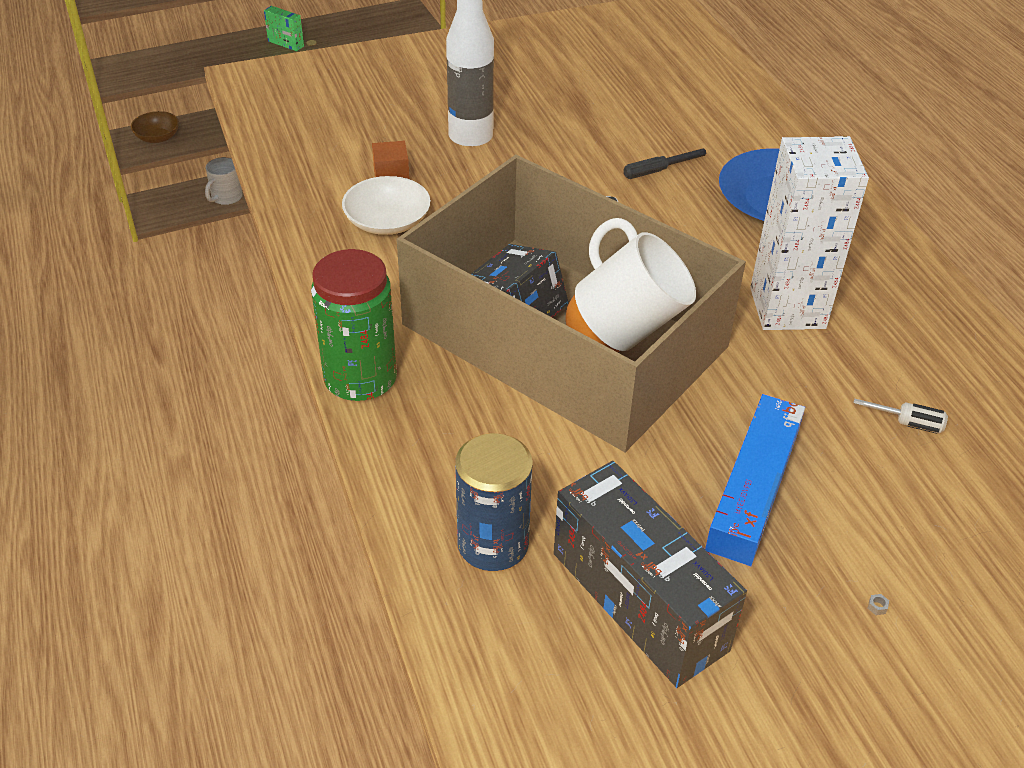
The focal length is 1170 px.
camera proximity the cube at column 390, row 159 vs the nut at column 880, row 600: the nut
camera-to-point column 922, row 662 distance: 3.3 ft
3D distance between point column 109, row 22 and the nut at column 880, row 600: 10.2 ft
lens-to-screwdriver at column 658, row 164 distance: 4.9 ft
